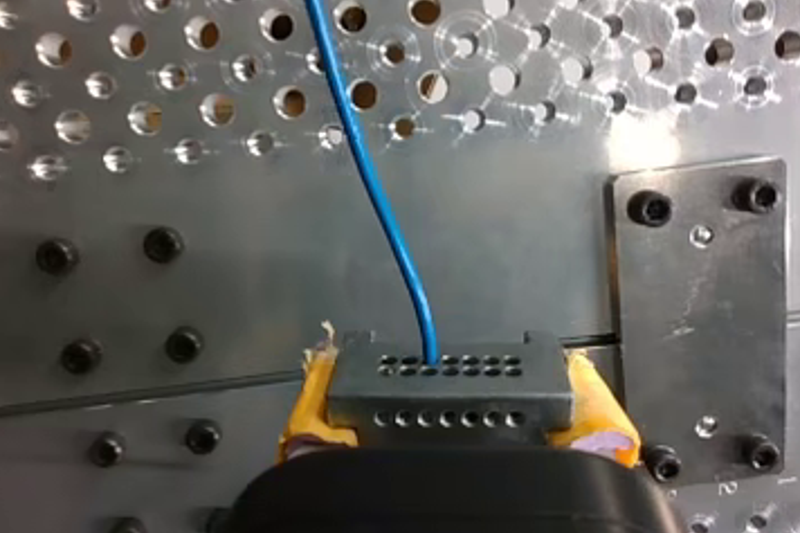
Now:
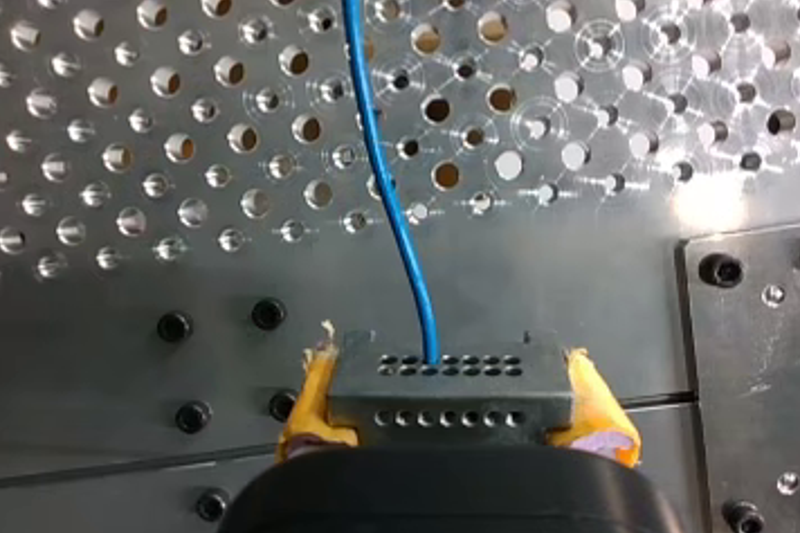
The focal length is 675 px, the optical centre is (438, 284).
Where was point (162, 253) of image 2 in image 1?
[39, 172]
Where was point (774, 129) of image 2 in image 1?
[711, 59]
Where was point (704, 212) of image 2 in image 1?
[635, 146]
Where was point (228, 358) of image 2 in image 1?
[118, 292]
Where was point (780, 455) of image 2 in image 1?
[700, 398]
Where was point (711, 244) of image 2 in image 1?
[641, 180]
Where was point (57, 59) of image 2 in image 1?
out of view
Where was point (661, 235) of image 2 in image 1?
[591, 169]
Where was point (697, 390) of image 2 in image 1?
[620, 332]
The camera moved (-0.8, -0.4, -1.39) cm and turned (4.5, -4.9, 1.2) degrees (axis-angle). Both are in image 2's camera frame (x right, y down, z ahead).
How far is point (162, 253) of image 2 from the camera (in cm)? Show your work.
Match in image 1: (39, 172)
Lens distortion: small
Without the rotation = (39, 172) rotated by (-4.5, 4.9, -1.2) degrees = (115, 237)
Disparity in x = 115 − 162 = -47 px
Pixels from centre = 115 − 438 = -323 px
Depth = (focal length × move right − pixels from centre × move ahead) ÷ disparity = (675 × (-0.8) − (-323) × (-1.39)) ÷ (-47) = (-540 − 448.97) ÷ (-47) = -988.97 ÷ (-47) = 21.0 cm
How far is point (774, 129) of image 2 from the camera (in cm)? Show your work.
Match in image 1: (711, 59)
Lens distortion: small
Without the rotation = (711, 59) rotated by (-4.5, 4.9, -1.2) degrees = (769, 103)
Disparity in y = 103 − 129 = -26 px
Pixels from centre = 103 − 284 = -181 px
Depth = (focal length × move down − pixels from centre × move ahead) ÷ disparity = (675 × (-0.4) − (-181) × (-1.39)) ÷ (-26) = (-270 − 251.59) ÷ (-26) = -521.59 ÷ (-26) = 20.1 cm
